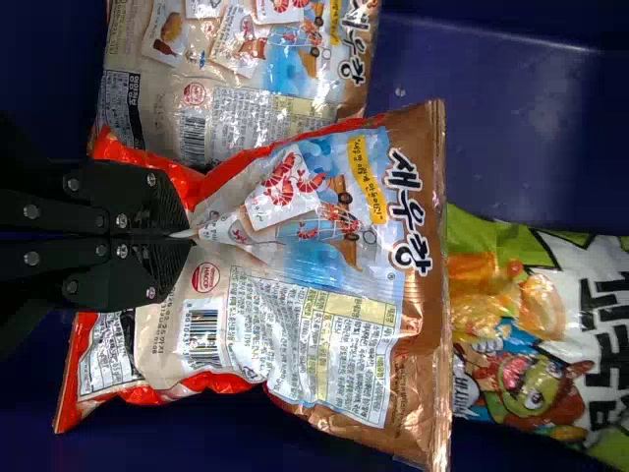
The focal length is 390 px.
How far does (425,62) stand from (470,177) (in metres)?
0.08

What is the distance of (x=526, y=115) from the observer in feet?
0.83

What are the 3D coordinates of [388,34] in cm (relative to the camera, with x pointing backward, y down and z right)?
(-25.8, -13.3, 4.7)

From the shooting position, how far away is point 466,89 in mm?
255

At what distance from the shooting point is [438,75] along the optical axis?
0.839ft

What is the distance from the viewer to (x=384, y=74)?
10.08 inches

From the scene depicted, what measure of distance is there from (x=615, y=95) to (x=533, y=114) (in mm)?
55

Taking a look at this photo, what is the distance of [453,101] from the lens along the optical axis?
0.26m

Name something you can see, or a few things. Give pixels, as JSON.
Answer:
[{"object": "snack bag", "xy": [373, 296]}]

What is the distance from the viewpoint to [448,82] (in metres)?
0.26

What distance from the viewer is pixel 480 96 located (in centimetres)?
25.5

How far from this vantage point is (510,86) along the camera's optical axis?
0.835ft

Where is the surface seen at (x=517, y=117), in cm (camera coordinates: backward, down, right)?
(-25.4, -7.7, 13.1)
